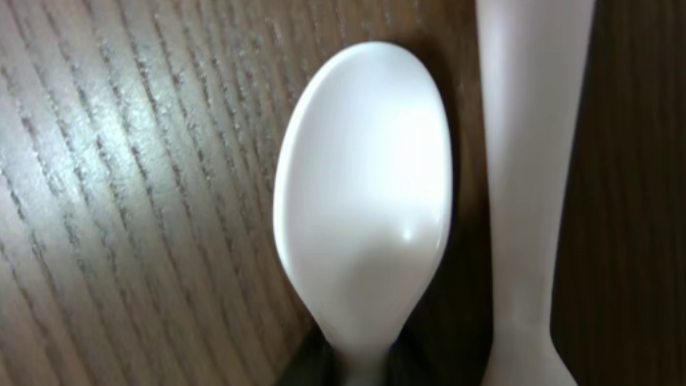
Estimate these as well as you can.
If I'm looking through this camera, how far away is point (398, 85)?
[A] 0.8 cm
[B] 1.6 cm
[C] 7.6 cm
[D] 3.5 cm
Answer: [C]
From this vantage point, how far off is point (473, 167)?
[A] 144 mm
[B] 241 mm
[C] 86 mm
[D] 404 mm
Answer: [C]
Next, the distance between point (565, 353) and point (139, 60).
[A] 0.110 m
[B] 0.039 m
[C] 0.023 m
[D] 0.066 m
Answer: [A]
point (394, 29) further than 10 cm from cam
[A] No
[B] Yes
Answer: [A]
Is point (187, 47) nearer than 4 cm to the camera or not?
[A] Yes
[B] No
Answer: [B]
